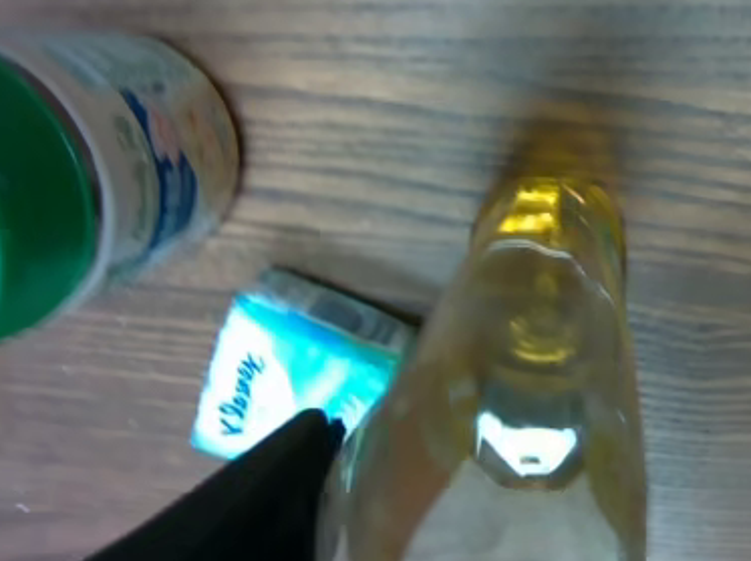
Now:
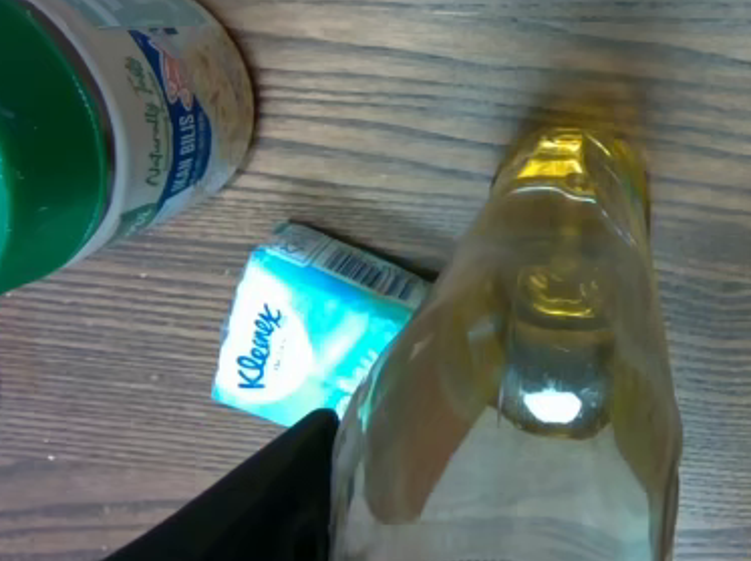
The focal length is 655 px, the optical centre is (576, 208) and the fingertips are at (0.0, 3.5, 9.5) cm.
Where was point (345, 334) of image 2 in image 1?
[327, 380]
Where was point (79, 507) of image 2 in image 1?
[50, 558]
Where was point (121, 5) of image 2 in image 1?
[112, 65]
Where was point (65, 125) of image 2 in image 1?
[55, 186]
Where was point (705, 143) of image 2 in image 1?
[678, 189]
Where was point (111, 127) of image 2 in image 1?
[100, 186]
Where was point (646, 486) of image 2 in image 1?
[615, 536]
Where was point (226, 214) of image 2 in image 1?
[209, 261]
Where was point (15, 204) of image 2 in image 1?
[4, 264]
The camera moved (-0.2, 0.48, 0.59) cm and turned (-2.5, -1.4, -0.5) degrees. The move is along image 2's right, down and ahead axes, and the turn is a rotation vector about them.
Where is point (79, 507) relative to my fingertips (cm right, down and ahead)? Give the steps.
In image 1: (50, 558)
Lens distortion: small
Without the rotation = (50, 558) rotated by (2.5, 1.4, 0.5) degrees = (84, 512)
Parallax in x = 84 − 79 = 5 px, too small to triangulate
Depth by eye ≈ 23.8 cm
Right of the camera ≈ -18.3 cm
Down from the camera ≈ 11.0 cm
Offset = (right, down, depth) − fingertips = (-18.3, 11.0, 23.8) − (0.0, 3.5, 9.5) = (-18.3, 7.5, 14.3) cm
Between the fingers? no
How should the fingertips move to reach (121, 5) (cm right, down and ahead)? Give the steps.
In image 1: (112, 65)
Lens distortion: small
Without the rotation = (112, 65) rotated by (2.5, 1.4, 0.5) degrees = (132, 33)
Parallax in y = 33 − 5 = 28 px
Pixels from centre = 33 − 208 = -175 px
Depth = (focal length × move down − pixels from centre × move ahead) / parallax = (655 × 0.48 − (-175) × 0.59) / 28 = (314.4 − (-103.25)) / 28 = 417.65 / 28 = 14.9 cm
Right of the camera ≈ -10.5 cm
Down from the camera ≈ -4.7 cm
Offset = (right, down, depth) − fingertips = (-10.5, -4.7, 14.9) − (0.0, 3.5, 9.5) = (-10.5, -8.2, 5.4) cm
Between the fingers? no
